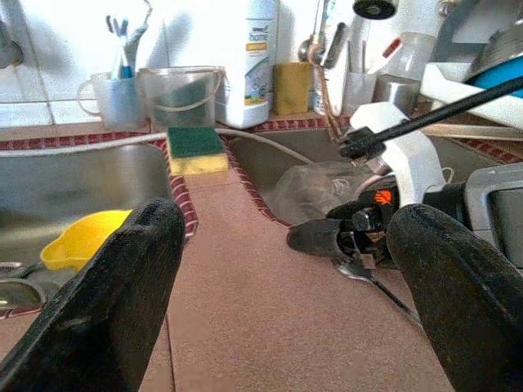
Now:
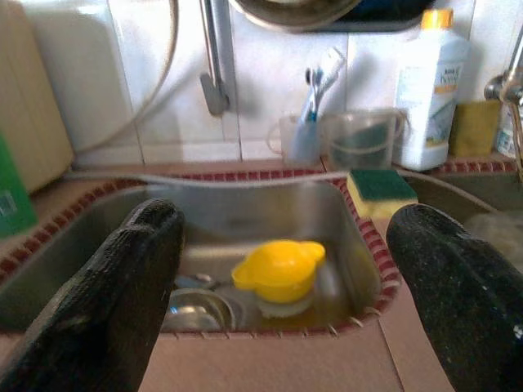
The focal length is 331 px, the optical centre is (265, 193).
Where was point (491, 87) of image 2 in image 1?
[303, 50]
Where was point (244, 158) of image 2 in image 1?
[57, 121]
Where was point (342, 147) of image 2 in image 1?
[161, 105]
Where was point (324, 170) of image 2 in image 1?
[149, 131]
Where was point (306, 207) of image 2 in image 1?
[131, 172]
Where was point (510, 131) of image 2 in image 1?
[319, 92]
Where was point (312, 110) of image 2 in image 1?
[124, 65]
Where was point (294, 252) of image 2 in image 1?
[120, 221]
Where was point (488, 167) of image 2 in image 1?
[303, 123]
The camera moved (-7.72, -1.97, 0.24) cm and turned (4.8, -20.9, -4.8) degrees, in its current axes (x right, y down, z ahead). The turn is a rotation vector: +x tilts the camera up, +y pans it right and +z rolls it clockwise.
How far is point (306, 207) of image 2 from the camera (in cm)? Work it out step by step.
Match in image 1: (131, 172)
Lens distortion: small
Corrected for the turn = (131, 172) rotated by (-4.8, 20.9, 4.8) degrees = (259, 195)
Disparity in x = 259 - 306 = -47 px
Pixels from centre = 259 - 265 = -6 px
Depth = (focal length * move right - pixels from centre * move ahead) / disparity = (331 * (-7.72) - (-6) * 0.24) / (-47) = (-2555.32 - (-1.44)) / (-47) = -2553.88 / (-47) = 54.3 cm
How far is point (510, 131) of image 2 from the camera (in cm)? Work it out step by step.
Match in image 1: (319, 92)
Lens distortion: small
Corrected for the turn = (319, 92) rotated by (-4.8, 20.9, 4.8) degrees = (463, 121)
Disparity in x = 463 - 510 = -47 px
Pixels from centre = 463 - 265 = 198 px
Depth = (focal length * move right - pixels from centre * move ahead) / disparity = (331 * (-7.72) - 198 * 0.24) / (-47) = (-2555.32 - 47.52) / (-47) = -2602.84 / (-47) = 55.4 cm
